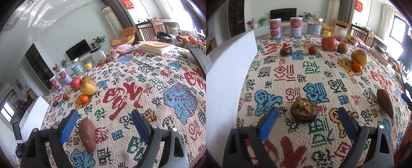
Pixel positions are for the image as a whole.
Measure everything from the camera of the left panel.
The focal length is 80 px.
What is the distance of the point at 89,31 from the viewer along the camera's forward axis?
7.459 ft

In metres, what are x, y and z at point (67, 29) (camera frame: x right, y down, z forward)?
(-1.376, -2.219, 2.089)

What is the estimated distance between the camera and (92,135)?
145 millimetres

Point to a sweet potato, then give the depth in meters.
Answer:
[87, 134], 0.142 meters

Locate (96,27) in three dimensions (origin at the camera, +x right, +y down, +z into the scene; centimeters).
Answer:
(-28.8, -219.7, 221.9)

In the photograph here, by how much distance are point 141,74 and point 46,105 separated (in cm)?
58.2

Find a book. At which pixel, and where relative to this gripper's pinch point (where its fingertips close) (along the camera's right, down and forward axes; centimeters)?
(155, 47), offset (26.2, -24.8, 16.7)

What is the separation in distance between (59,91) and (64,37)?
279.6cm

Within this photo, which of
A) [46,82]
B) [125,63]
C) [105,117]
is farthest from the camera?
[46,82]

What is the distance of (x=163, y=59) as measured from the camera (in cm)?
24.7

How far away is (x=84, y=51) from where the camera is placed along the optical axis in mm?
2614

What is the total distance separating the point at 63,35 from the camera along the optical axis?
7.135ft

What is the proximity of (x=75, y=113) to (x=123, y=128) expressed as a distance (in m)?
0.107

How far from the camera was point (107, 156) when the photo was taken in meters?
0.115

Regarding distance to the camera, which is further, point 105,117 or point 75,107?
point 75,107

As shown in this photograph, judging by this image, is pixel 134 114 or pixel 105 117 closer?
pixel 134 114

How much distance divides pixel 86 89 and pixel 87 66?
31.3 cm

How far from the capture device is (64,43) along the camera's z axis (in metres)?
2.353

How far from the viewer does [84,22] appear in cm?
206.9
